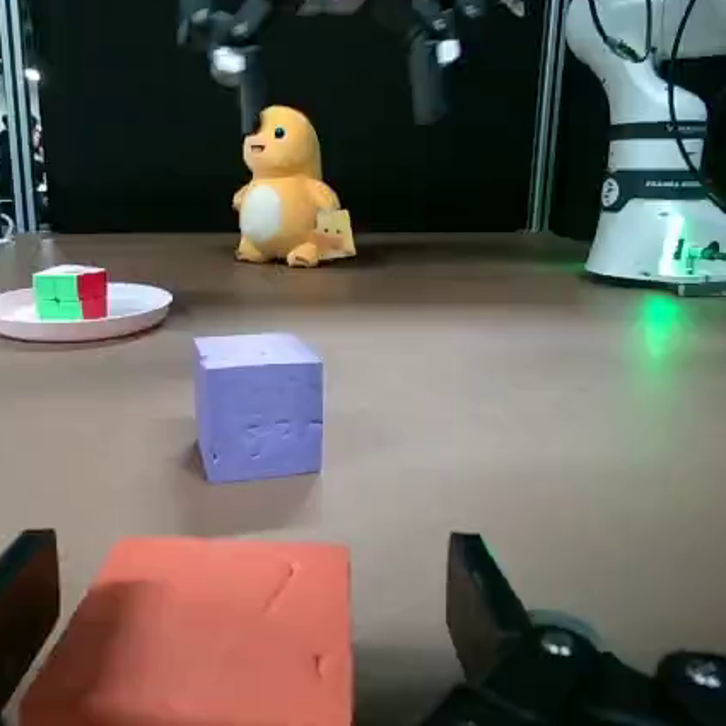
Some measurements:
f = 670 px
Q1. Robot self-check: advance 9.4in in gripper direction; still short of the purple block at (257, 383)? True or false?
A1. False.

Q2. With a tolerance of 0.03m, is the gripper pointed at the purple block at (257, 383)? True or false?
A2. True.

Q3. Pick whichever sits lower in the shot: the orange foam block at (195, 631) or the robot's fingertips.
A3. The orange foam block at (195, 631).

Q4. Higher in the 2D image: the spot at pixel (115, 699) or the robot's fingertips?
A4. The robot's fingertips.

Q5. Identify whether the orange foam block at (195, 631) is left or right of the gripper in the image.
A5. Left.

